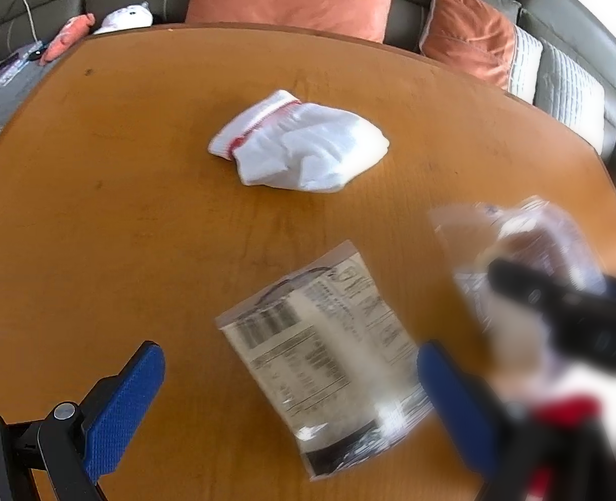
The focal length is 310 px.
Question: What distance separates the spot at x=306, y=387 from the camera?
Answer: 0.117m

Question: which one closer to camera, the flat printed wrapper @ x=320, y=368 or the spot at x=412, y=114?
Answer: the flat printed wrapper @ x=320, y=368

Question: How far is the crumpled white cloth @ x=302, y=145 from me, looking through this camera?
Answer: 0.162m

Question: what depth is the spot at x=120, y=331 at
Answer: 0.127m

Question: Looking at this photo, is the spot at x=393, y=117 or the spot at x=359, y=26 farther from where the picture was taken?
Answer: the spot at x=359, y=26

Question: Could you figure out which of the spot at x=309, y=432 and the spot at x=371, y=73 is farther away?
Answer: the spot at x=371, y=73

